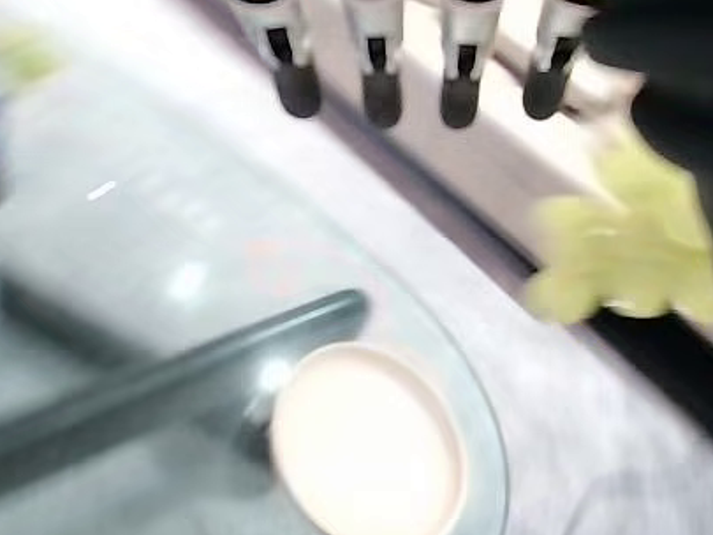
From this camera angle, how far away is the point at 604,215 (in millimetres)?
202

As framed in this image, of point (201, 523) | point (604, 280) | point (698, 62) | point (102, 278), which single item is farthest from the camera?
point (102, 278)

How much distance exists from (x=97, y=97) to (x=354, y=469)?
0.549m

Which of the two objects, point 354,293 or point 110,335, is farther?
point 354,293

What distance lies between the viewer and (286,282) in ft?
2.056

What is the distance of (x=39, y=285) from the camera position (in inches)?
19.58

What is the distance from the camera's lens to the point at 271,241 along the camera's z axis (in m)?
0.664

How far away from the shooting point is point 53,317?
1.582 ft

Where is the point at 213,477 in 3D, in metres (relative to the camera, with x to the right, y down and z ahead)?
(-0.107, 0.160, 0.444)

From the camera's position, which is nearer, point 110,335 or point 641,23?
point 641,23

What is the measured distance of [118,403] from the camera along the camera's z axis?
17.70 inches

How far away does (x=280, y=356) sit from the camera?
0.538 m

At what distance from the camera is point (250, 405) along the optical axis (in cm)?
49.5

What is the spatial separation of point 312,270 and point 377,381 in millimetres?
174

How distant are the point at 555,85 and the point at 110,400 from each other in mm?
407

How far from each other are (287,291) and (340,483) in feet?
0.765

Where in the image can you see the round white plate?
(367,446)

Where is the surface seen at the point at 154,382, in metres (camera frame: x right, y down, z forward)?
(-0.161, 0.091, 0.469)
